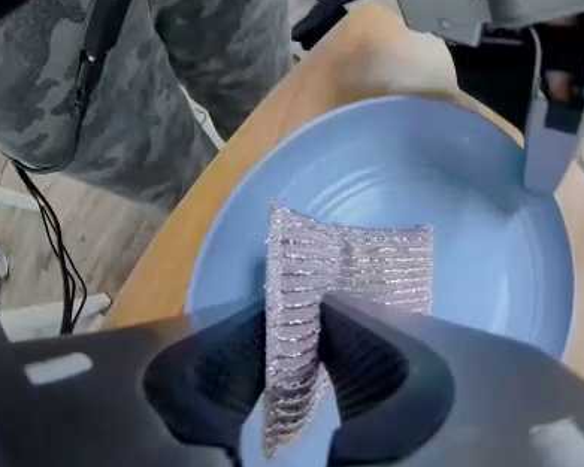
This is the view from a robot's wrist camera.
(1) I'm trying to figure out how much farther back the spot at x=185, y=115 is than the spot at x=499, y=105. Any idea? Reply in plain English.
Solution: From the viewpoint, the spot at x=185, y=115 is farther than the spot at x=499, y=105 by approximately 170 millimetres.
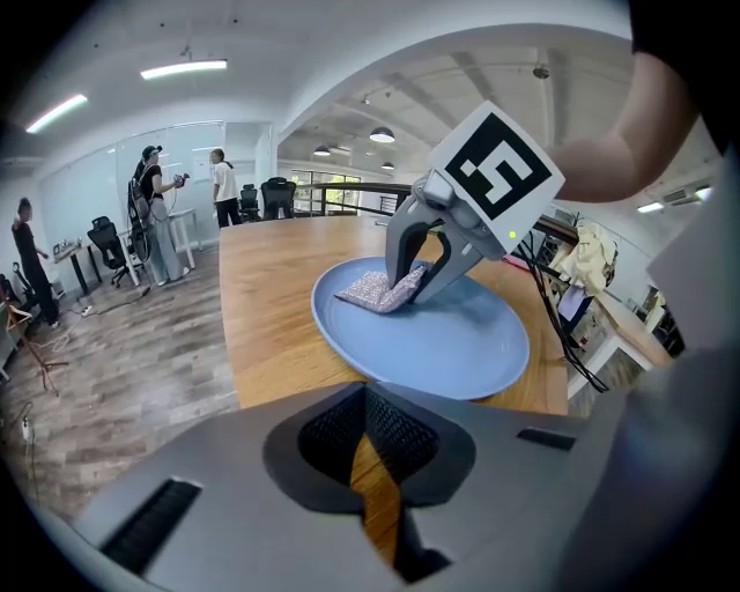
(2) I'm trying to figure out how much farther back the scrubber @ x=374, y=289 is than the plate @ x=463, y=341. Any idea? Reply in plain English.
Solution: From the viewpoint, the scrubber @ x=374, y=289 is farther than the plate @ x=463, y=341 by approximately 43 millimetres.
